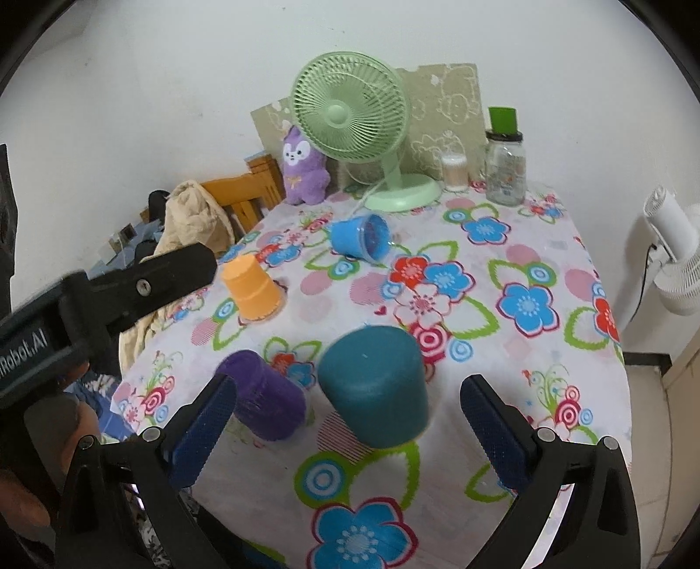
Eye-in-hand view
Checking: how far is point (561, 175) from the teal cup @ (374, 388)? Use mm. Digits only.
665
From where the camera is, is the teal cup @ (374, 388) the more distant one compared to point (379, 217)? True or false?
false
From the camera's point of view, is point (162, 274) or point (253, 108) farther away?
point (253, 108)
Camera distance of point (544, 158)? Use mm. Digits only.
433
